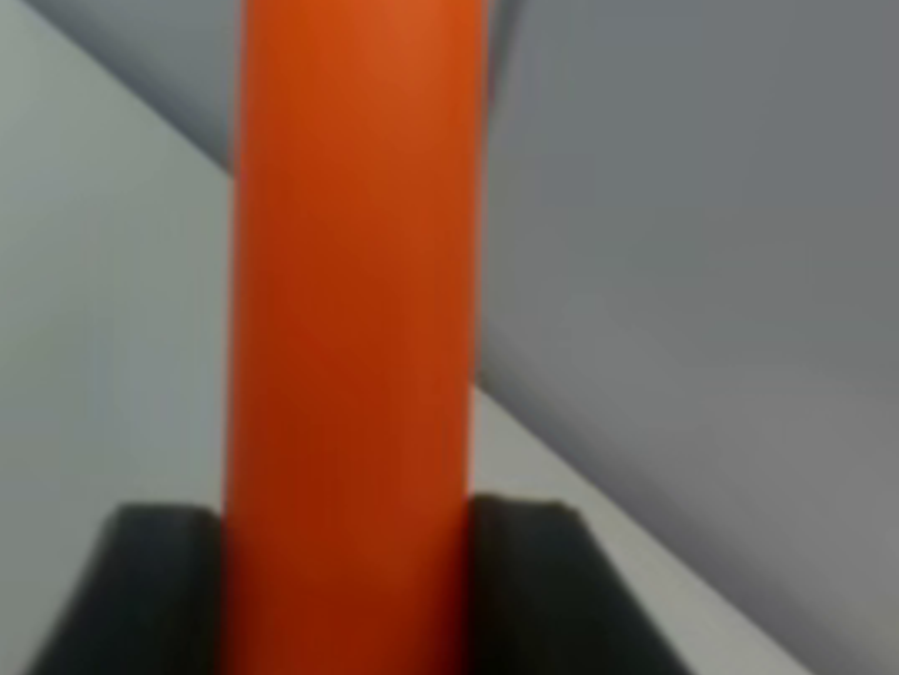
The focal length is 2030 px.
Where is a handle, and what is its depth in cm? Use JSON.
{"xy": [365, 28], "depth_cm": 10.9}
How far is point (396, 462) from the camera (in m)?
0.107
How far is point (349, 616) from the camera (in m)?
0.105
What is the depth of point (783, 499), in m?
0.301
